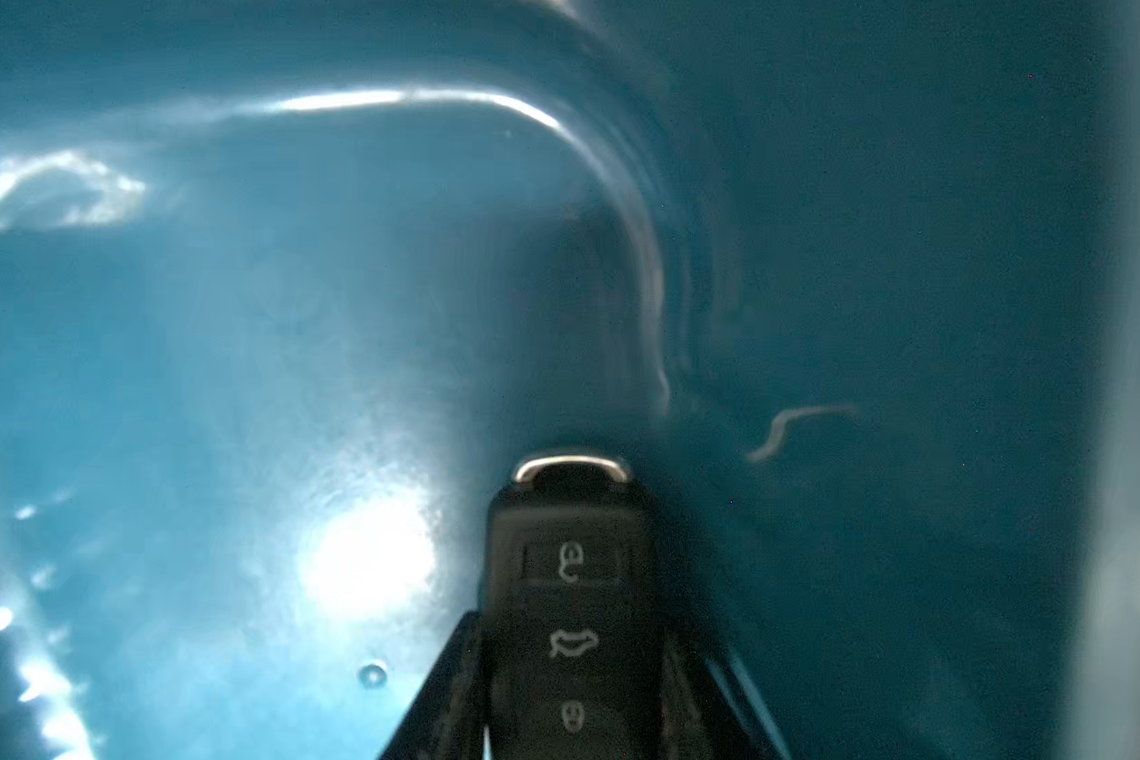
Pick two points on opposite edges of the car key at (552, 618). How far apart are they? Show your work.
True span ≈ 2.9 cm
Opposite edges: (484, 618), (657, 618)
Span in the image = 657 - 484 = 173 px
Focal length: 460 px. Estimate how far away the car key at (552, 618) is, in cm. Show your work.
Depth = focal length × true span / span in the image = 460 × 2.9 / 173 = 7.7 cm
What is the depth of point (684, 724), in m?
0.068
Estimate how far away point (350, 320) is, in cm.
8.6
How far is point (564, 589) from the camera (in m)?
0.076
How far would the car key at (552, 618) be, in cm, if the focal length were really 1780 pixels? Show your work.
Depth = focal length × true span / span in the image = 1780 × 2.9 / 173 = 29.8 cm
